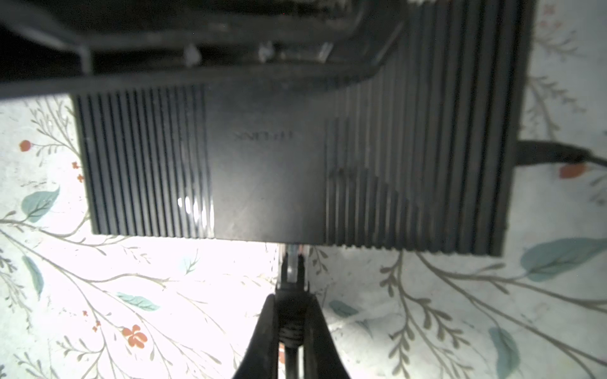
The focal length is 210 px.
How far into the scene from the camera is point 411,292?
0.305ft

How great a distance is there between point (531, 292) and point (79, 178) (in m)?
0.21

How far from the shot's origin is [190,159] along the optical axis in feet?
0.23

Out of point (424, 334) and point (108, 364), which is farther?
point (108, 364)

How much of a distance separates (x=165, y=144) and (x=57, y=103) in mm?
90

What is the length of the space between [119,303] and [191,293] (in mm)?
47

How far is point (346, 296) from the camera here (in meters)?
0.10

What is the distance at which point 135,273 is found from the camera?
0.12m

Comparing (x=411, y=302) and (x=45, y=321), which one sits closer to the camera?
(x=411, y=302)

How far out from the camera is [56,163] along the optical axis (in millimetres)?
113

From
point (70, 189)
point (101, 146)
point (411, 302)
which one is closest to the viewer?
point (101, 146)

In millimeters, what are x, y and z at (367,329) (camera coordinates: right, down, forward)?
(35, 63, 99)

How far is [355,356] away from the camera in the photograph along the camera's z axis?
102 millimetres

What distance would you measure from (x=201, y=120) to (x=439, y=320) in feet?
0.40

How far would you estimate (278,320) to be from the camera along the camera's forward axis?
0.08m

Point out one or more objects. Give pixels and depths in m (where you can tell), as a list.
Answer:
- switch [262, 164]
- plug [292, 262]: 0.084 m

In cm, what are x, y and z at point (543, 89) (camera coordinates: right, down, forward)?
(8.9, -3.1, 7.5)

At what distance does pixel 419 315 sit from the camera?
94 millimetres
